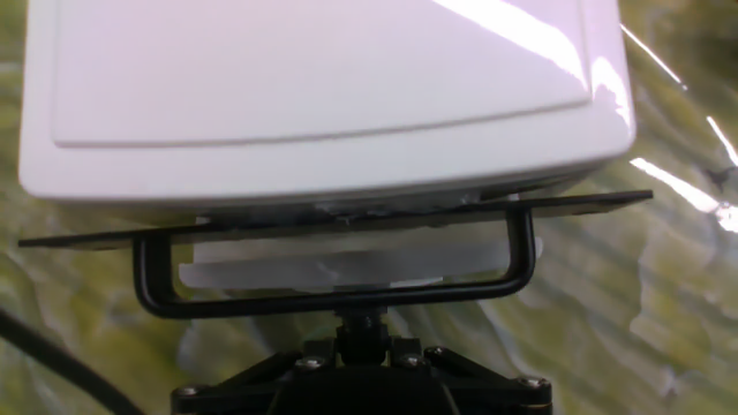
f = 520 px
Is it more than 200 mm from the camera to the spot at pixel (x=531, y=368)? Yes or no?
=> Yes.
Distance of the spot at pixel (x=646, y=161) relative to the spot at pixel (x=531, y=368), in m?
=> 0.15 m.
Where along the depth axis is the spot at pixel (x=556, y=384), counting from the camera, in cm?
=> 32 cm.
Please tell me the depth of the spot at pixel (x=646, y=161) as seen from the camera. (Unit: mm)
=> 334 mm.
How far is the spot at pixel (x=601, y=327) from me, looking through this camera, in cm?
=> 32 cm.
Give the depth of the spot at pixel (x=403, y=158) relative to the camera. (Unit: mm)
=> 133 mm.
